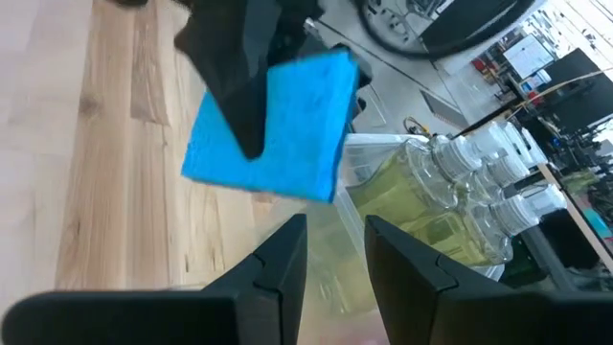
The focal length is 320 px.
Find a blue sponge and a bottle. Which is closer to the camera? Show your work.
Blue sponge: at (313, 81), depth: about 13.9 cm
Bottle: at (469, 234), depth: about 25.5 cm
Depths: 13.9 < 25.5
Closer to the camera: blue sponge
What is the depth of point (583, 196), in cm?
262.5
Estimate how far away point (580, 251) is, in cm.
245.8
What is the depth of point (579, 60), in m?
2.968
